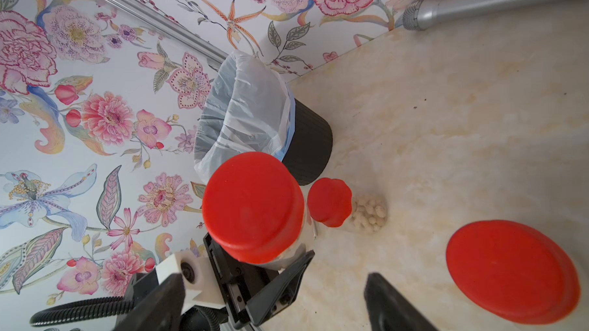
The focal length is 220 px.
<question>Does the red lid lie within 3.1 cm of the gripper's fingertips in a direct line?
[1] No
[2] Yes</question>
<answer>1</answer>
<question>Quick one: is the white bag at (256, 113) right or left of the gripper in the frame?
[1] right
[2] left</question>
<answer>2</answer>
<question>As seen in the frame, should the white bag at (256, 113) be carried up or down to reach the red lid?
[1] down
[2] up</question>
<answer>1</answer>
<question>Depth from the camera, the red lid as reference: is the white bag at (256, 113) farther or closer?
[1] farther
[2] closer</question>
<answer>1</answer>
